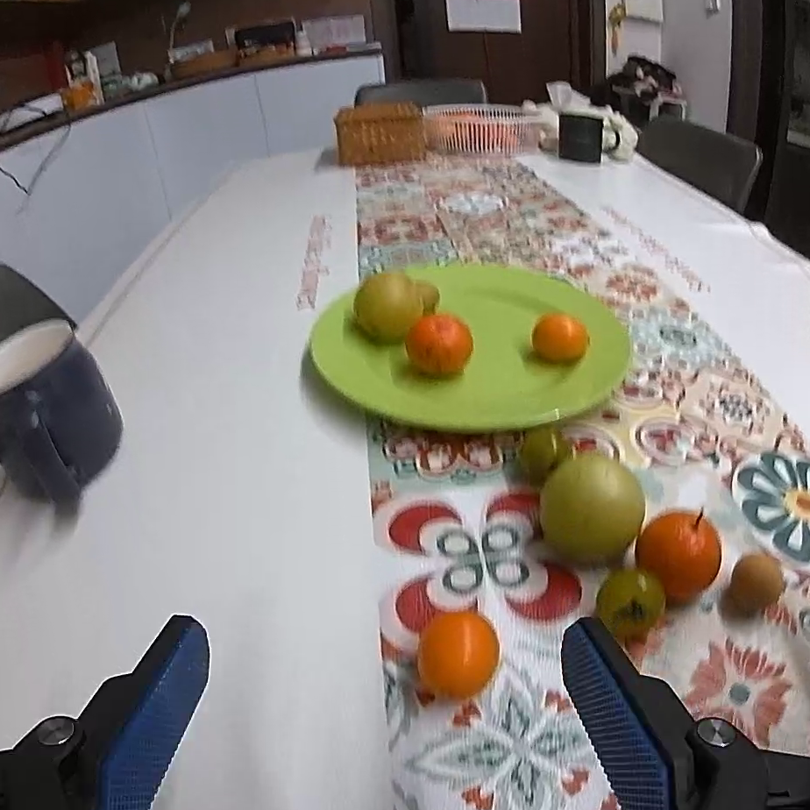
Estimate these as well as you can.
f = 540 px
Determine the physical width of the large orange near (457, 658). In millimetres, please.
30 millimetres
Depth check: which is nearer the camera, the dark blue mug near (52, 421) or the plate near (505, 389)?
the dark blue mug
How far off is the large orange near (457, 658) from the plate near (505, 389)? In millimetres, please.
189 millimetres
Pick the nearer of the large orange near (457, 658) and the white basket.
the large orange
